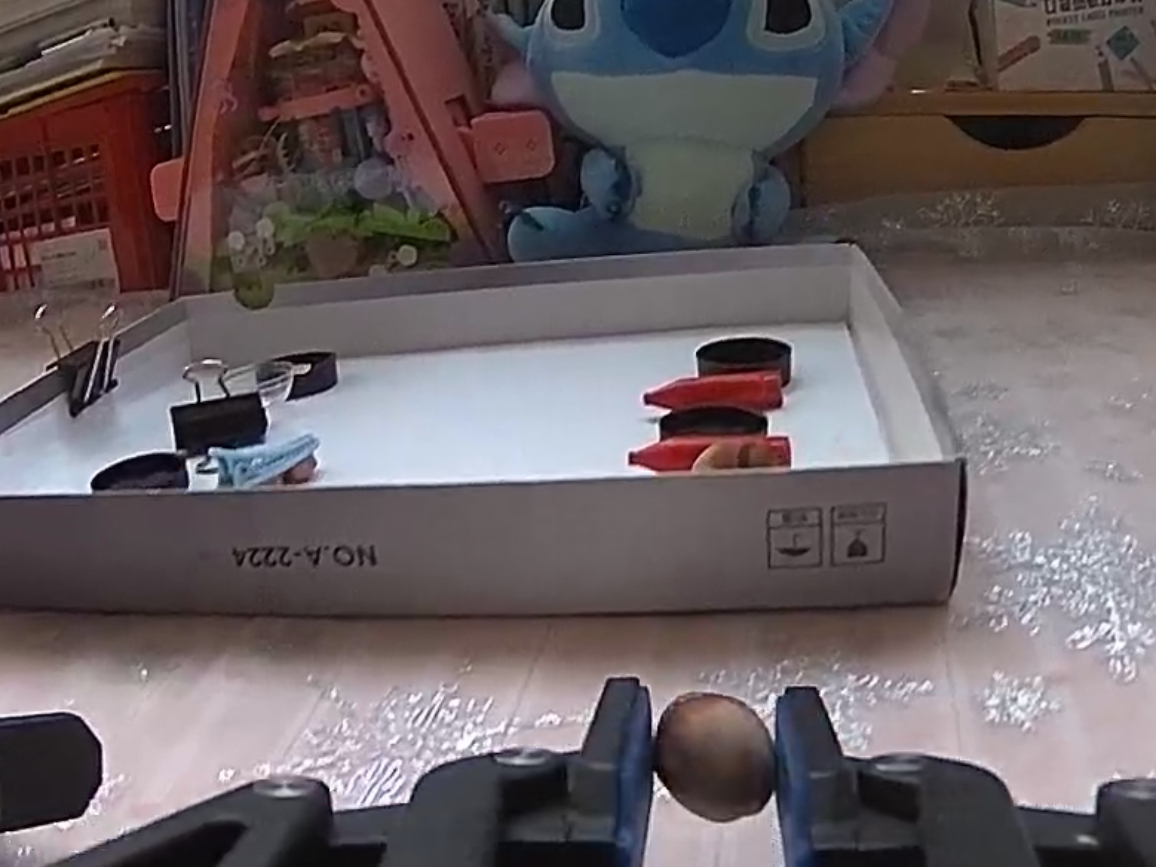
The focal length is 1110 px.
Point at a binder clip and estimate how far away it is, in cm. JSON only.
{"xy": [83, 364], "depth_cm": 37.4}
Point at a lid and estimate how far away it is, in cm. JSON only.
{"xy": [426, 558], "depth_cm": 24.9}
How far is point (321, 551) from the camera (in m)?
0.249
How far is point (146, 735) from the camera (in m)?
0.211
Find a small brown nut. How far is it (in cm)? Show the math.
Pixel: (714, 756)
Edge pixels: (714, 694), (714, 821)
Size in pixels = 821 − 694 = 127 px
True size ≈ 1.6 cm
Distance = focal length × true size / size in pixels = 1110 × 1.6 / 127 = 14.0 cm
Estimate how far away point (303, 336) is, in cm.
46.6
